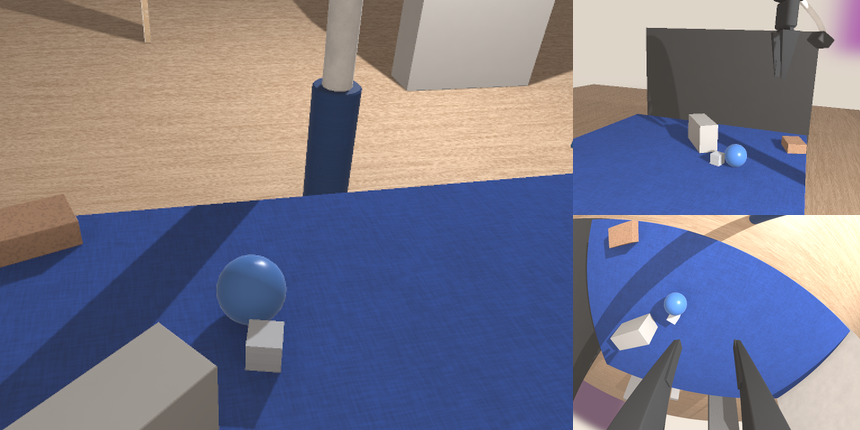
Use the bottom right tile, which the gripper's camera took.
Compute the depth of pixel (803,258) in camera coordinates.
Approximately 0.883 m

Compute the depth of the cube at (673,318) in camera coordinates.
Approximately 0.385 m

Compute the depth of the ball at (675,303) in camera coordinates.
Approximately 0.323 m

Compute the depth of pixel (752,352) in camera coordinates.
Approximately 0.530 m

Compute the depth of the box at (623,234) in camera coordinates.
Approximately 0.225 m

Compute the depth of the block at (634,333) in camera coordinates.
Approximately 0.337 m

